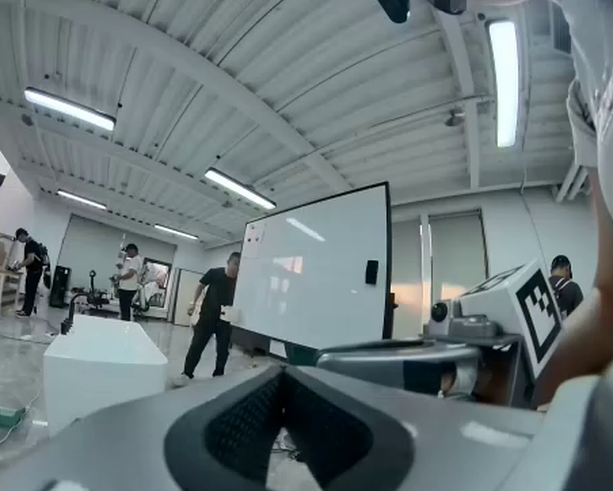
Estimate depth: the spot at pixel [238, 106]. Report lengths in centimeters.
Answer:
162.2 cm.
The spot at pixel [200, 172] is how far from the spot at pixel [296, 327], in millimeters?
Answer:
2863 mm.
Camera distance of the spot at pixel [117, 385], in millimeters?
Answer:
669 mm.
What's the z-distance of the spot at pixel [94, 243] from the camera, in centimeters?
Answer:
366.8 cm.
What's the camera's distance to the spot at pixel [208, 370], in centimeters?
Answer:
233.9 cm.
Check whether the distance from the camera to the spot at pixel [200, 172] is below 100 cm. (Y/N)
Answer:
N.
